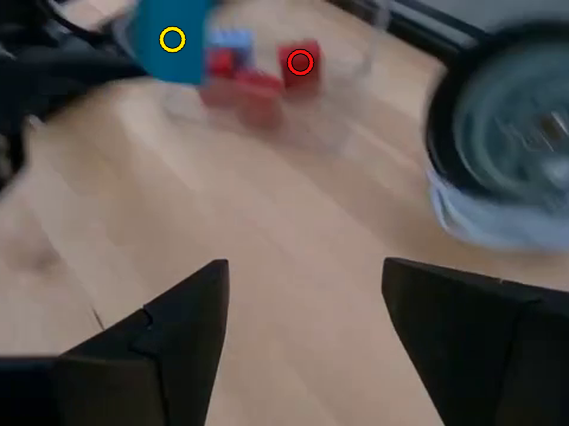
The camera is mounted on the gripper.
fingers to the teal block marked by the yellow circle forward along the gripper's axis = 52 mm
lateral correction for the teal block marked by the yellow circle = Left
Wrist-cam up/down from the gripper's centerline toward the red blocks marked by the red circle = Up
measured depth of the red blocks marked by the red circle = 412 mm
